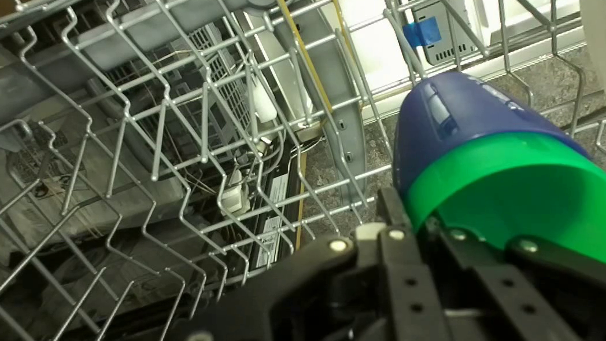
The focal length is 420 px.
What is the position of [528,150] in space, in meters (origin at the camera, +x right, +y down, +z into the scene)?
(0.071, -0.006, 0.132)

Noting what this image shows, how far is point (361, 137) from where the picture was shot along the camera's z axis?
355 mm

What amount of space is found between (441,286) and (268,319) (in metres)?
0.063

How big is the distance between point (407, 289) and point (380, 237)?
31 millimetres

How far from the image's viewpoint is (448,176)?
0.139m

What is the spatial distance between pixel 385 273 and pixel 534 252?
0.047 meters

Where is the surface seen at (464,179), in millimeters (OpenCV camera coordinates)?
(51, 3, 133)

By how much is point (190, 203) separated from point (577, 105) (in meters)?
0.518

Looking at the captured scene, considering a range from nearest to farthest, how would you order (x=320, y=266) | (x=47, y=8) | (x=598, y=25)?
1. (x=320, y=266)
2. (x=598, y=25)
3. (x=47, y=8)

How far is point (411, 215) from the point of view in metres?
0.150

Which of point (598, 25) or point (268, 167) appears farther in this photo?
point (268, 167)

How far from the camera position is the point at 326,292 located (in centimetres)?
12.0

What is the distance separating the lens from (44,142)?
358 mm

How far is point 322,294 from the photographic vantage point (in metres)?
0.121

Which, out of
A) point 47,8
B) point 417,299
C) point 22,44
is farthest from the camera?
point 22,44

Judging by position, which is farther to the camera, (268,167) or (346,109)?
(268,167)

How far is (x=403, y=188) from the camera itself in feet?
0.530

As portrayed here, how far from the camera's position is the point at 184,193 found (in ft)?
2.205

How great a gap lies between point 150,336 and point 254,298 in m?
0.403

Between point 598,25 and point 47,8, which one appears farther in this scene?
point 47,8

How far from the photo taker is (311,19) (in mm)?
305

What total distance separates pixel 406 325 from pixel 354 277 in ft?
0.133

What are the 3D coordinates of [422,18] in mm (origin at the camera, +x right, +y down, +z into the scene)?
(171, -216, 596)
